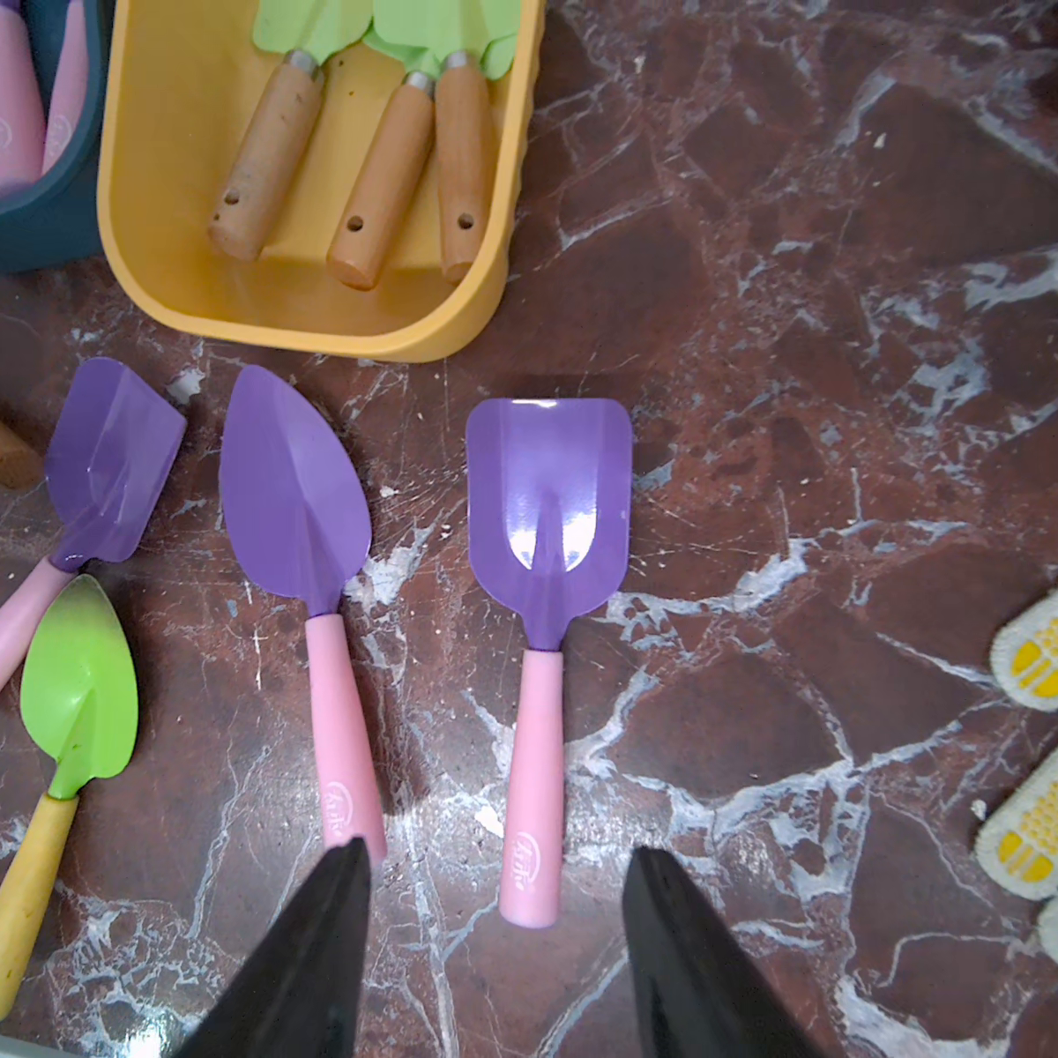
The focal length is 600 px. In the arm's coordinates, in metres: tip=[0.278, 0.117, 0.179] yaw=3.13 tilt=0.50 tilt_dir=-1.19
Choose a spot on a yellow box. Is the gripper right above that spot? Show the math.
Yellow box: at (187, 75)
Spot straight below the gripper: (578, 653)
Gap right in the image ~ -0.166 m
Gap up in the image ~ 0.234 m
Image right, in the arm's axes = (cos(yaw), sin(yaw)) = (cos(3.13), sin(3.13)) = (-1.000, 0.012)
Image up, in the arm's axes = (-sin(yaw), cos(yaw)) = (-0.012, -1.000)
Move = gap right * image right + gap up * image up = -0.166 * (-1.000, 0.012) + 0.234 * (-0.012, -1.000) = (0.163, -0.236) m
Target = tip + move = (0.278, 0.117) + (0.163, -0.236) = (0.441, -0.119) m
Distance to move = sqrt(0.163**2 + (-0.236)**2) = 0.287 m
Lined up (within 0.02 m)? 0.287 >= 0.02, so no
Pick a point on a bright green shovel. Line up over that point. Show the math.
Bright green shovel: at (81, 677)
Spot straight below the gripper: (578, 653)
Gap right in the image ~ -0.258 m
Gap up in the image ~ -0.021 m
Image right, in the arm's axes = (cos(yaw), sin(yaw)) = (cos(3.13), sin(3.13)) = (-1.000, 0.012)
Image up, in the arm's axes = (-sin(yaw), cos(yaw)) = (-0.012, -1.000)
Move = gap right * image right + gap up * image up = -0.258 * (-1.000, 0.012) + (-0.021) * (-0.012, -1.000) = (0.258, 0.018) m
Target = tip + move = (0.278, 0.117) + (0.258, 0.018) = (0.536, 0.135) m
Distance to move = sqrt(0.258**2 + 0.018**2) = 0.259 m
Lined up to begin with (within 0.02 m)? 0.259 >= 0.02, so no
